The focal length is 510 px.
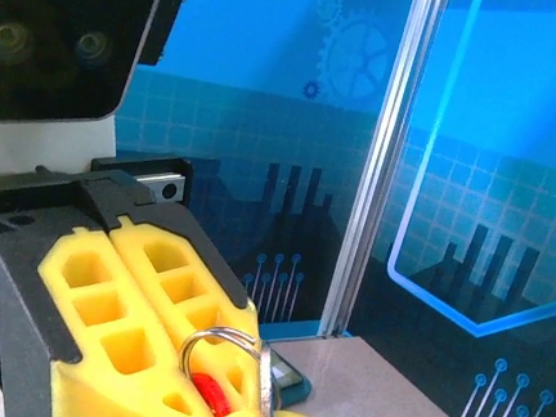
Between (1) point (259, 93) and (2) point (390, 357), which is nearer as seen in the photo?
(1) point (259, 93)

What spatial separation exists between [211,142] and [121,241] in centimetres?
66.2

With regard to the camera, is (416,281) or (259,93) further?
(416,281)

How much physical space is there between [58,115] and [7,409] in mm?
76

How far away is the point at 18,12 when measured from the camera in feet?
0.329

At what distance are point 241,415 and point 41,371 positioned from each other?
44 millimetres

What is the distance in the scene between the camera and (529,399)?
671 mm

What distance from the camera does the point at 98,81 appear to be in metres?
0.123

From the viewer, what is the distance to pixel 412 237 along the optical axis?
0.881 meters

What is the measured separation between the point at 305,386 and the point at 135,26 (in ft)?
2.300

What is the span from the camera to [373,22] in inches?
33.24

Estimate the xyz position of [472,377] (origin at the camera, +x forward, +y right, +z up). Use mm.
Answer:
(747, 294, -255)

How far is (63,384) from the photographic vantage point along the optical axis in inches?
3.64

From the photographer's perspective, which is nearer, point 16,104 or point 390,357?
point 16,104

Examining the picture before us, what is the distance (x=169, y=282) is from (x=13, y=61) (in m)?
0.059

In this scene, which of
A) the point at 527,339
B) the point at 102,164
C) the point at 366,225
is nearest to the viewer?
the point at 102,164

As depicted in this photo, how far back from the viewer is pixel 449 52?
0.844m

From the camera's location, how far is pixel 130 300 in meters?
0.111

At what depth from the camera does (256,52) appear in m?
0.764

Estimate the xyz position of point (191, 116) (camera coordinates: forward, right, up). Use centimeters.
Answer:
(74.5, -12.7, 13.3)

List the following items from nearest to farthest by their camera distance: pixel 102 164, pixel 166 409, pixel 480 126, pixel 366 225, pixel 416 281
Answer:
pixel 166 409 → pixel 102 164 → pixel 480 126 → pixel 416 281 → pixel 366 225

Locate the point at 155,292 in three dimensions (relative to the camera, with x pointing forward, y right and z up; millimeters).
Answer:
(116, -29, -20)

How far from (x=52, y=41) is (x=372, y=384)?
80.3cm
